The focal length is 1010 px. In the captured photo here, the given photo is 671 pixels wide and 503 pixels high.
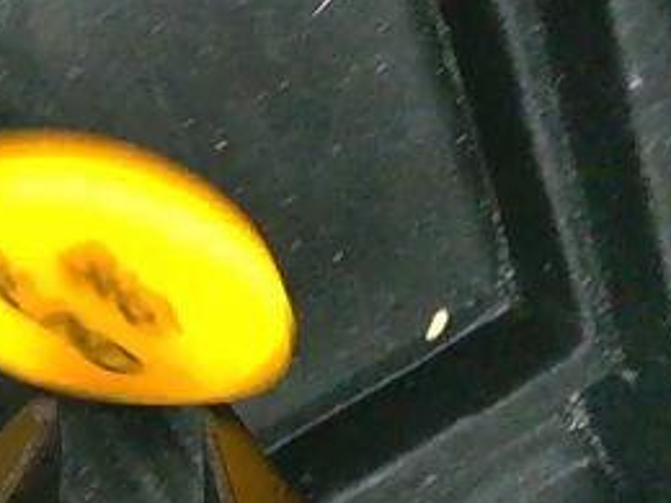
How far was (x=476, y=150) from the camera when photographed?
0.169 meters

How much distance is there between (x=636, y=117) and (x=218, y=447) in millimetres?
69

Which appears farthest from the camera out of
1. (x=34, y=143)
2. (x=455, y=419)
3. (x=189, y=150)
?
(x=455, y=419)

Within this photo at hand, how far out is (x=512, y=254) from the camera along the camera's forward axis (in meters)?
0.179

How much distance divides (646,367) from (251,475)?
86mm

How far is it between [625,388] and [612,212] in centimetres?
4.1

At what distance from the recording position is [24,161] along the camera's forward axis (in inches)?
4.14

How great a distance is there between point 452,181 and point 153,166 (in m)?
0.070

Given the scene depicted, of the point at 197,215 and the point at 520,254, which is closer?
the point at 197,215

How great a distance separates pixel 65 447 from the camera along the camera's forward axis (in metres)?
0.157

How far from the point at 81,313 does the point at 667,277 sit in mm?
85

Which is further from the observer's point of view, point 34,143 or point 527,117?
point 527,117

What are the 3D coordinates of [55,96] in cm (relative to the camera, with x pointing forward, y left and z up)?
(13.6, 3.8, 2.1)

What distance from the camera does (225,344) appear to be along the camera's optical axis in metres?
0.123

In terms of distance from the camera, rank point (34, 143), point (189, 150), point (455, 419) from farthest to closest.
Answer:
point (455, 419) > point (189, 150) > point (34, 143)

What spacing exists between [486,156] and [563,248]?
1.9cm

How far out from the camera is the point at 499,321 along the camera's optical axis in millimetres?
183

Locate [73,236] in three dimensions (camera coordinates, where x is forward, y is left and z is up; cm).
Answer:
(10.9, 2.9, 0.2)

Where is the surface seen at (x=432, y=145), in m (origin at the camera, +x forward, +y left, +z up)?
(0.166, -0.015, 0.017)

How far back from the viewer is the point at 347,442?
0.173 m

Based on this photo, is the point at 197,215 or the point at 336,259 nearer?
the point at 197,215

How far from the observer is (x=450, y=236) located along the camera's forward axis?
0.174m

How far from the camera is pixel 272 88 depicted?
150 mm
